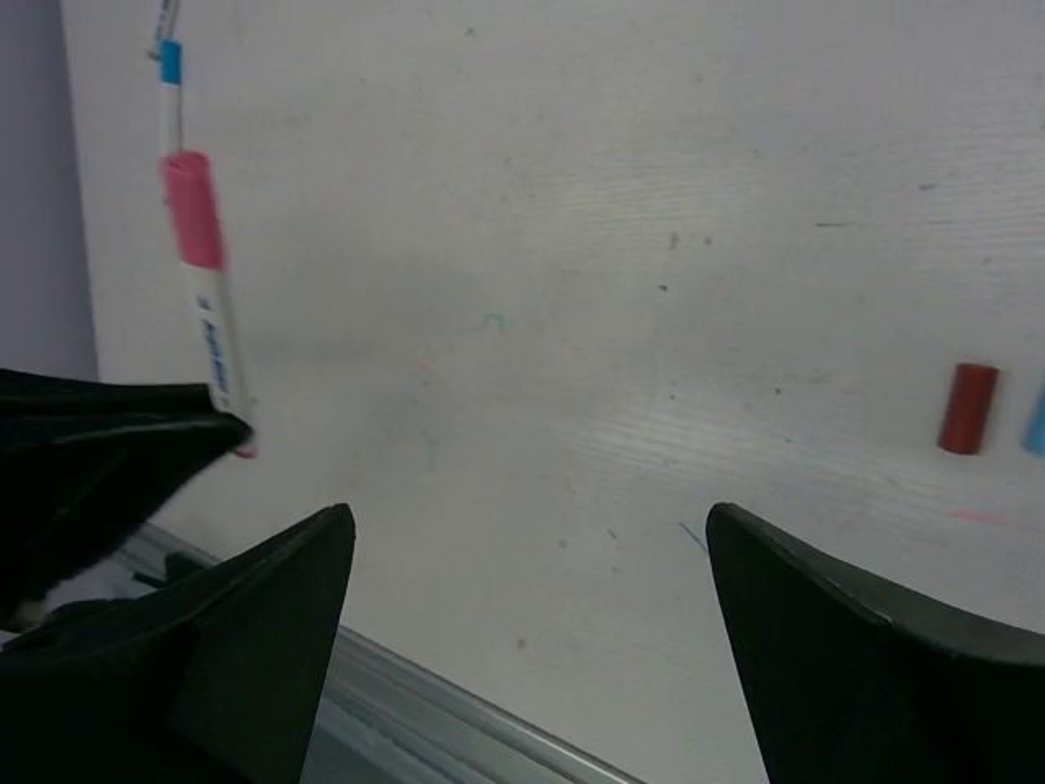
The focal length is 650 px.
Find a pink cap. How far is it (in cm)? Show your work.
Pixel: (186, 170)
Endpoints: (183, 152), (202, 266)
Size in the image = sqrt((202 - 183)^2 + (266 - 152)^2) = 116 px
Actual size: about 3.0 cm
Depth = focal length * actual size / size in the image = 650 * 3.0 / 116 = 16.8 cm
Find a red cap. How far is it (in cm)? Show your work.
Pixel: (973, 383)
Endpoints: (956, 453), (978, 365)
Size in the image = sqrt((978 - 956)^2 + (453 - 365)^2) = 91 px
Actual size: about 3.1 cm
Depth = focal length * actual size / size in the image = 650 * 3.1 / 91 = 22.1 cm
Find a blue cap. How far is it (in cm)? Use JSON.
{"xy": [168, 49], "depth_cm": 48.6}
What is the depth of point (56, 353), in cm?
66.6
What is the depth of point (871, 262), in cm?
23.2
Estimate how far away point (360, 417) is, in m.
0.419
